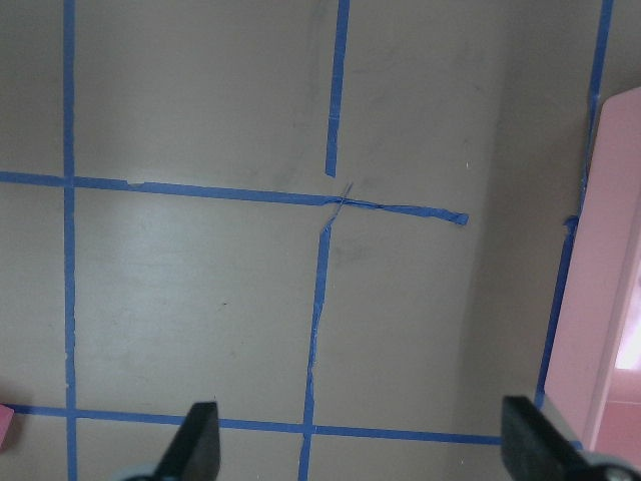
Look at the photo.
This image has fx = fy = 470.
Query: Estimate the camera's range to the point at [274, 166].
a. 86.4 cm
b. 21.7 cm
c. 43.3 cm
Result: c.
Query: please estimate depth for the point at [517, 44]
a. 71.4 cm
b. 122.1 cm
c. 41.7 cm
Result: c.
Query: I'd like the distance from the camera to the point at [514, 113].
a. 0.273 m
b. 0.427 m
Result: b.
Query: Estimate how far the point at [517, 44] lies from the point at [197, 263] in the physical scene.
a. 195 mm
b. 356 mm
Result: b.
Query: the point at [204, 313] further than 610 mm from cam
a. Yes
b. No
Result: b.
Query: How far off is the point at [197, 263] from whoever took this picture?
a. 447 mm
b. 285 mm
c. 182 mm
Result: a.
